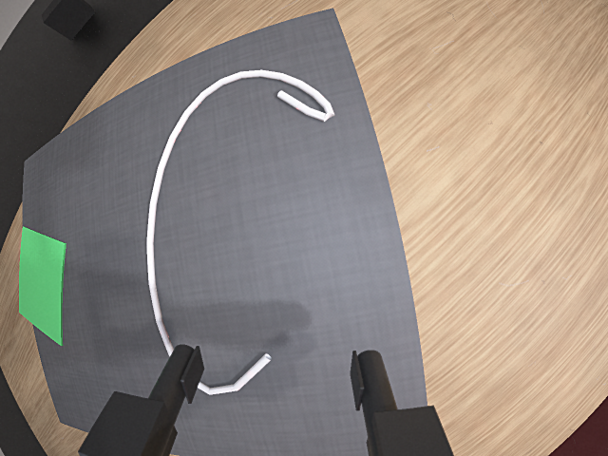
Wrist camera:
measured fingertip distance to the spot at x=141, y=111 (m): 0.227
lateral correction for the tile: left
hand lateral shift for the spot at x=388, y=311 (m; positive means right): 0.063
